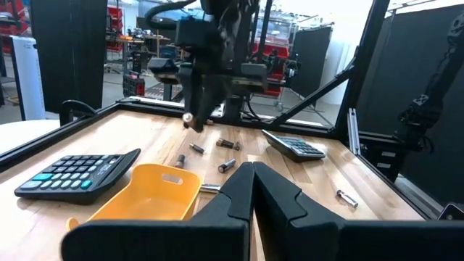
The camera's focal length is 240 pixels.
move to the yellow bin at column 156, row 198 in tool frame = left 129 millimetres, then down 163 millimetres, then forward 208 millimetres
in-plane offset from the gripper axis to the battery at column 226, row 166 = left 26 millimetres, then down 178 millimetres
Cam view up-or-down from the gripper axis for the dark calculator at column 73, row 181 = down
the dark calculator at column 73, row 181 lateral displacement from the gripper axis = left 245 millimetres
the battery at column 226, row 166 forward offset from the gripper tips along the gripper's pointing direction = 341 millimetres
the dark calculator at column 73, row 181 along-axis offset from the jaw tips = 197 millimetres
